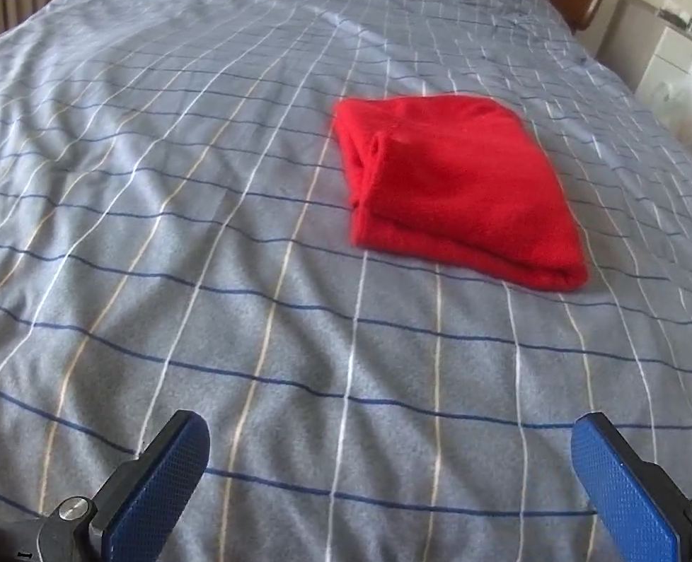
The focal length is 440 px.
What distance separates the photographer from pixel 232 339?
22.9cm

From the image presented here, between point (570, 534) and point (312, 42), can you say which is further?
point (312, 42)

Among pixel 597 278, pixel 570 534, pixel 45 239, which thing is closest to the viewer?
pixel 570 534

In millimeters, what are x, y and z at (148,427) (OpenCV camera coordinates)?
(-98, 71, 191)

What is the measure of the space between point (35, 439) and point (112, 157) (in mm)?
248

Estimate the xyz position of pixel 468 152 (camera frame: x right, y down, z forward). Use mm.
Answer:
(102, -110, 349)

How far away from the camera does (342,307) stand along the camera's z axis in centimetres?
25.6

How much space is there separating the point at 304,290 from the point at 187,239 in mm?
84

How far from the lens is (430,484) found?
193 mm

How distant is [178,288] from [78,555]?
0.205m

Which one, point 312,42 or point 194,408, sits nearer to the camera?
point 194,408

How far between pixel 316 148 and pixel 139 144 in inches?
6.35

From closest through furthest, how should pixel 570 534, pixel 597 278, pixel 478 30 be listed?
pixel 570 534 → pixel 597 278 → pixel 478 30

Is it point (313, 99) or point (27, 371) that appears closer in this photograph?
point (27, 371)

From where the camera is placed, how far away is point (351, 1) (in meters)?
0.886

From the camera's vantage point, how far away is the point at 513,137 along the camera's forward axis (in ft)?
1.303

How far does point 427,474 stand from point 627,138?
638 millimetres

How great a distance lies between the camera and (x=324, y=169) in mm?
357

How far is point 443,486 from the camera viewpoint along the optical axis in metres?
0.192

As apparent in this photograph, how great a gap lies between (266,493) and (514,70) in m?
0.781

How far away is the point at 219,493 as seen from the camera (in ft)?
0.587

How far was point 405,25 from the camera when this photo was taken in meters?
0.803

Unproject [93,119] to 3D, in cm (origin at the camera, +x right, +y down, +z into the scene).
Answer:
(-25.7, -16.1, 36.5)
